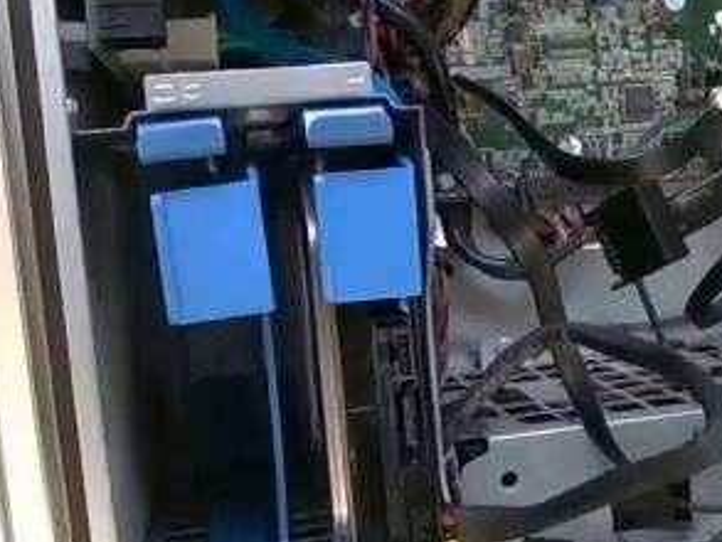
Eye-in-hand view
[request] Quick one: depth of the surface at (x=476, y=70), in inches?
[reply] Approx. 13.1 inches.
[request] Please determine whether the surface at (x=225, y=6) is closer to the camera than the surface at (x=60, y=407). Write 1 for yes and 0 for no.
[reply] 0
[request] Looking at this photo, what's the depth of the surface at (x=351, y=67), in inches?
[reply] Approx. 7.5 inches.
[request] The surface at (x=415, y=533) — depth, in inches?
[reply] Approx. 7.8 inches.
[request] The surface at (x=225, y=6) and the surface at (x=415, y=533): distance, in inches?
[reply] Approx. 5.5 inches.
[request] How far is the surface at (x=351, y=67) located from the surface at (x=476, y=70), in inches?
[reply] Approx. 5.9 inches.
